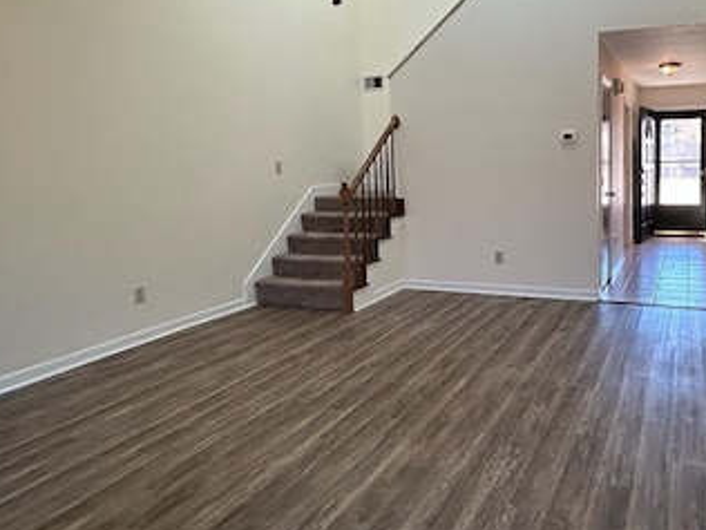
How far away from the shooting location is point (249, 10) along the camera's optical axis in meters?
6.11

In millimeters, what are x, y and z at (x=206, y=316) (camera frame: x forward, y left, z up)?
(5936, 1219, -420)

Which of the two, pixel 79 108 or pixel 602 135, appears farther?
pixel 602 135

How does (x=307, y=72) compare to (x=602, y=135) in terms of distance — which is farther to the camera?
(x=307, y=72)

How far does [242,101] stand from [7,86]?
215 cm

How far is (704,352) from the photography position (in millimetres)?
4132

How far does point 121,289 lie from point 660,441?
159 inches

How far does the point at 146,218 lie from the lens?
536 centimetres

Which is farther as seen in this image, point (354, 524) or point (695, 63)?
point (695, 63)

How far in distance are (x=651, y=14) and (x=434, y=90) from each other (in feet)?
7.51

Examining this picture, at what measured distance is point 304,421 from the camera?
365 centimetres

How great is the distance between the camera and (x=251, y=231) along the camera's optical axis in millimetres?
6346

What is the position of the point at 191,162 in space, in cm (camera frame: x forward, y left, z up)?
(568, 133, 92)

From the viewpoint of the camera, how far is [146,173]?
5.32 m

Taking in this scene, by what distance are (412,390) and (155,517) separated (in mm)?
1599

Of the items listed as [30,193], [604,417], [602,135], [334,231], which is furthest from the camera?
[334,231]

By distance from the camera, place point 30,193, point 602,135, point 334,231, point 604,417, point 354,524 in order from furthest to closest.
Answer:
1. point 334,231
2. point 602,135
3. point 30,193
4. point 604,417
5. point 354,524

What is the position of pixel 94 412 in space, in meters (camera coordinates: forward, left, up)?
(4.10, 1.44, -0.83)

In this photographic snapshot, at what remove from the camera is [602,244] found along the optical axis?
5878mm

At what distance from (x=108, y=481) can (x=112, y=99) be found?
2.93 metres

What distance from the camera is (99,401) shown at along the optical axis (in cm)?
428

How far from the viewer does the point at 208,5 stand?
5.69 meters

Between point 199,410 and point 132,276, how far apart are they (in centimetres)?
175
